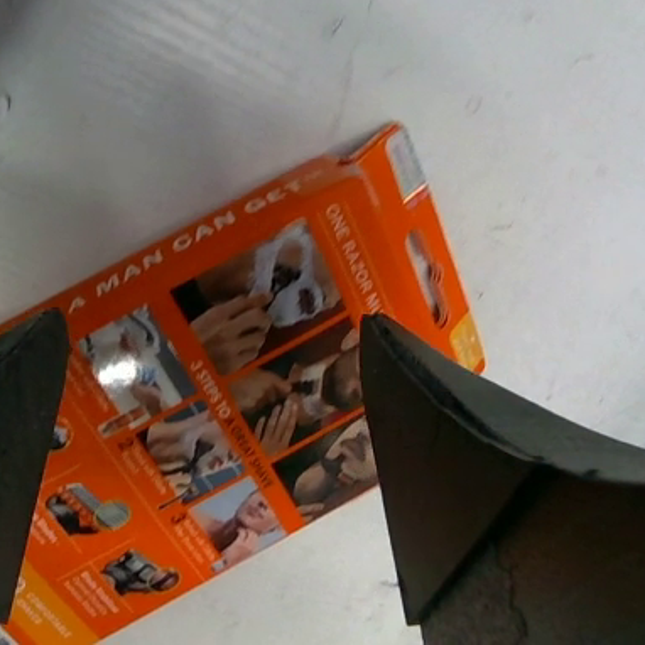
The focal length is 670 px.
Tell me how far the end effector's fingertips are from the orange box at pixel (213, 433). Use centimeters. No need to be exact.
5 cm
